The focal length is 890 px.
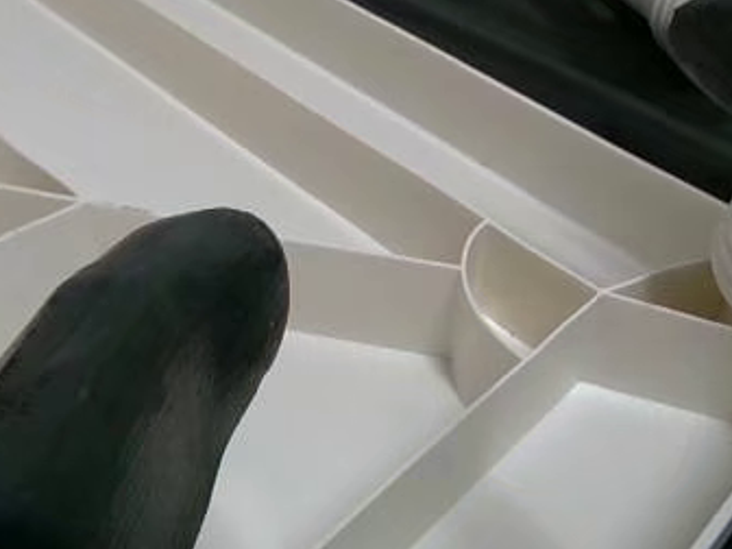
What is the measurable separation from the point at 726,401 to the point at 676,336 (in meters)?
0.022

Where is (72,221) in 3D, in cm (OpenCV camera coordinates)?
(-6.9, -1.3, 21.4)

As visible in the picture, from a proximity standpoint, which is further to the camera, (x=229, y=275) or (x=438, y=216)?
(x=438, y=216)

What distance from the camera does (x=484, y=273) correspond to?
8.81 inches

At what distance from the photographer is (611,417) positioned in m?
0.199

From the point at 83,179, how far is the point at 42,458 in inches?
8.10

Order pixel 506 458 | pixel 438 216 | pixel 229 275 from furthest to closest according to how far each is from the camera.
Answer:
1. pixel 438 216
2. pixel 506 458
3. pixel 229 275

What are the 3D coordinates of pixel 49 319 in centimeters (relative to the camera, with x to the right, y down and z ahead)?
(-2.5, 0.3, 7.3)

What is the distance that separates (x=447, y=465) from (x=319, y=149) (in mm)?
109

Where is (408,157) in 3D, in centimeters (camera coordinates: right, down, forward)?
(1.4, -3.7, 27.3)

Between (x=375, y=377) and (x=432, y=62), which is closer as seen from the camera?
(x=375, y=377)

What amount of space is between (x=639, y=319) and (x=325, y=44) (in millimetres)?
149

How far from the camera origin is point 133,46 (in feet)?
0.955

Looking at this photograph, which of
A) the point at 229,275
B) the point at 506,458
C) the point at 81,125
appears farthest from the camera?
the point at 81,125

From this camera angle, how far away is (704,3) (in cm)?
16.9

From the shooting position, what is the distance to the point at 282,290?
0.101m

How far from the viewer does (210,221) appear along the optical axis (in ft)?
0.309

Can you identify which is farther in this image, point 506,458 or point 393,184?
point 393,184

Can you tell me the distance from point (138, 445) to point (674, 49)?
0.502 ft

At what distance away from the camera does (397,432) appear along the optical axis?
0.200 meters

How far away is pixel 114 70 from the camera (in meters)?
0.292

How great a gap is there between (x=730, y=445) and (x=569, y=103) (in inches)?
5.39

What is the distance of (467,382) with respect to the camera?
20.6 cm
